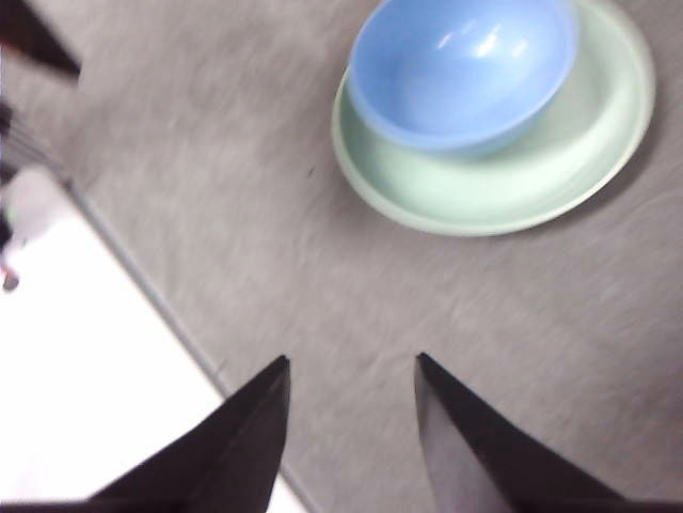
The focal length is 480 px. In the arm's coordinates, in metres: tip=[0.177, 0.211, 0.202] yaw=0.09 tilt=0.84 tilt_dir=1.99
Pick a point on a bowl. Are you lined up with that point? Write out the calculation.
Bowl: pixel (464, 70)
Where the gripper would land, going straight down: (455, 425)
Offset right in the image ≈ 0.030 m
Offset up in the image ≈ 0.241 m
Image right, in the arm's axes = (cos(yaw), sin(yaw)) = (cos(0.09), sin(0.09)) = (0.996, 0.090)
Image up, in the arm's axes = (-sin(yaw), cos(yaw)) = (-0.090, 0.996)
Move = offset right · image right + offset up · image up = 0.030 · (0.996, 0.090) + 0.241 · (-0.090, 0.996) = (0.008, 0.243) m
New position = tip + move = (0.177, 0.211) + (0.008, 0.243) = (0.185, 0.454) m
Length of the move = √(0.008² + 0.243²) = 0.243 m
Lined up (within 0.02 m)? 0.243 ≥ 0.02, so no
